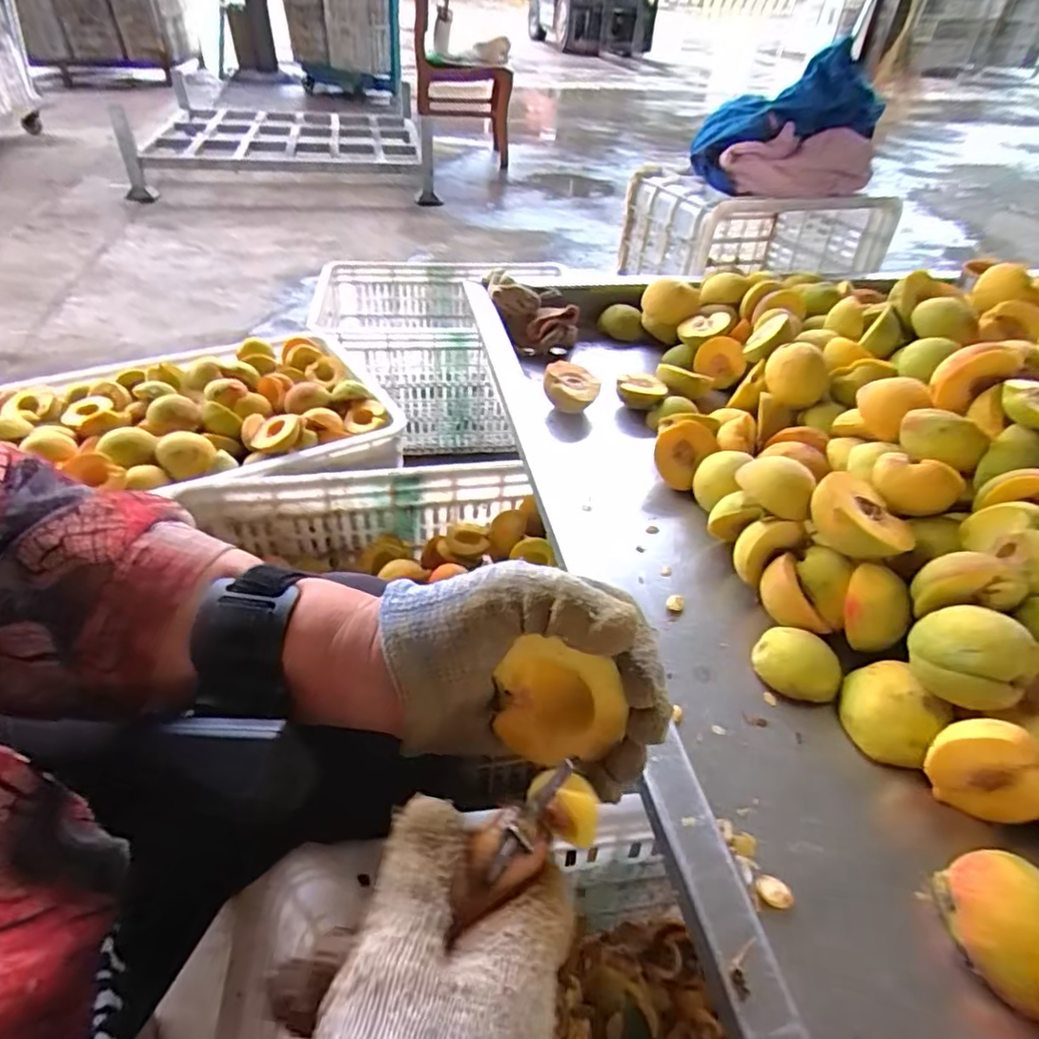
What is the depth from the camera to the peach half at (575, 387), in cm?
66.6
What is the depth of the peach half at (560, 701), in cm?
25.6
